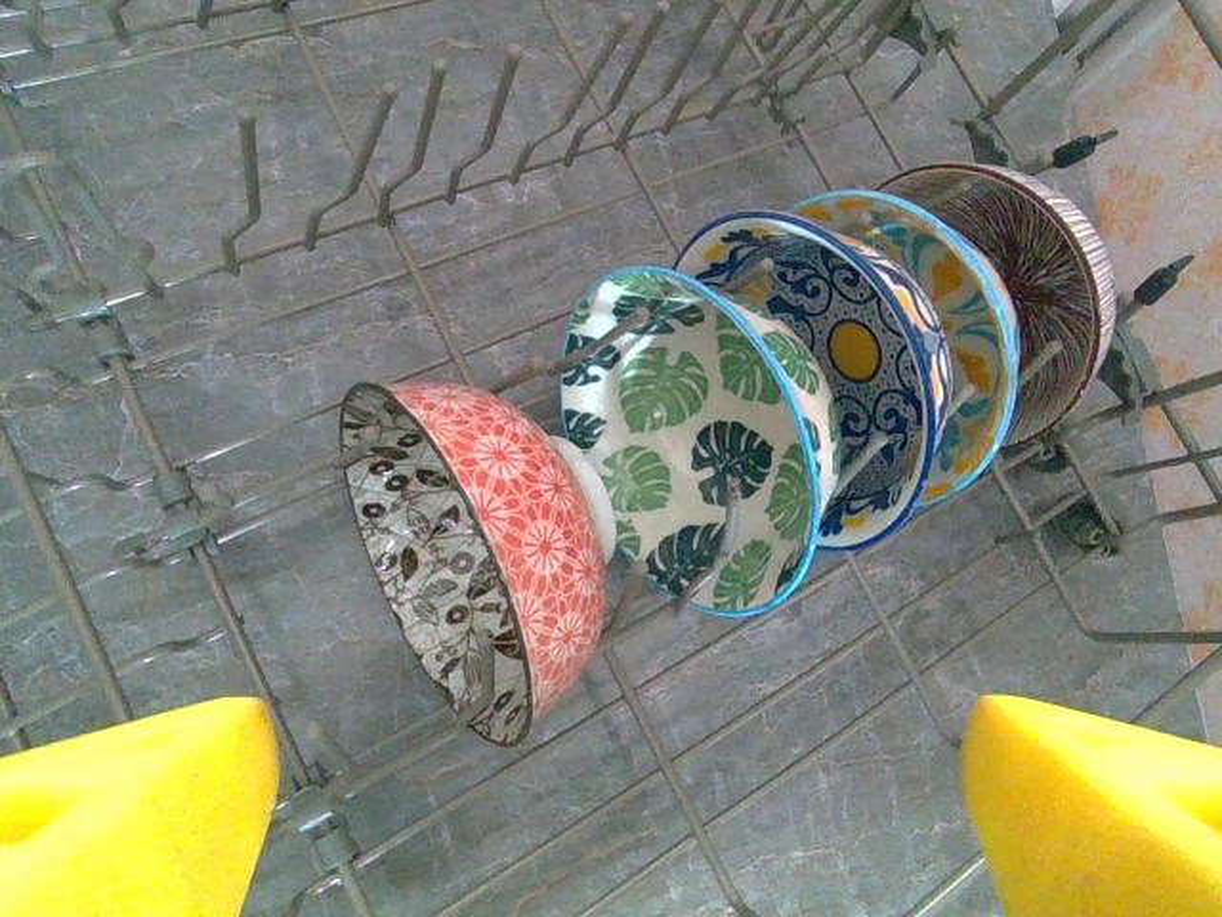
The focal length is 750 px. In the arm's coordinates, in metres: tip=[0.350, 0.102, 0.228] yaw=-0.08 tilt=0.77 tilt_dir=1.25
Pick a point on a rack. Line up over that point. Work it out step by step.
Rack: at (669, 67)
Where the gripper would land: (531, 701)
Offset right in the picture ≈ 0.074 m
Offset up in the picture ≈ 0.315 m
Picture right, in the arm's axes = (cos(yaw), sin(yaw)) = (cos(-0.08), sin(-0.08)) = (0.997, -0.080)
Picture up, in the arm's axes = (-sin(yaw), cos(yaw)) = (0.080, 0.997)
Move = offset right × picture right + offset up × picture up = 0.074 × (0.997, -0.080) + 0.315 × (0.080, 0.997) = (0.099, 0.308) m
New position = tip + move = (0.350, 0.102) + (0.099, 0.308) = (0.449, 0.410) m
Distance to move = √(0.099² + 0.308²) = 0.324 m
Lined up already (within 0.02 m)? 0.324 ≥ 0.02, so no
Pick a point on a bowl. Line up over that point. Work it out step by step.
Bowl: at (478, 526)
Where the gripper would land: (531, 701)
Offset right in the picture ≈ -0.016 m
Offset up in the picture ≈ 0.041 m
Picture right, in the arm's axes = (cos(yaw), sin(yaw)) = (cos(-0.08), sin(-0.08)) = (0.997, -0.080)
Picture up, in the arm's axes = (-sin(yaw), cos(yaw)) = (0.080, 0.997)
Move = offset right × picture right + offset up × picture up = -0.016 × (0.997, -0.080) + 0.041 × (0.080, 0.997) = (-0.013, 0.042) m
New position = tip + move = (0.350, 0.102) + (-0.013, 0.042) = (0.337, 0.144) m
Distance to move = √((-0.013)² + 0.042²) = 0.044 m
Lined up already (within 0.02 m)? 0.044 ≥ 0.02, so no
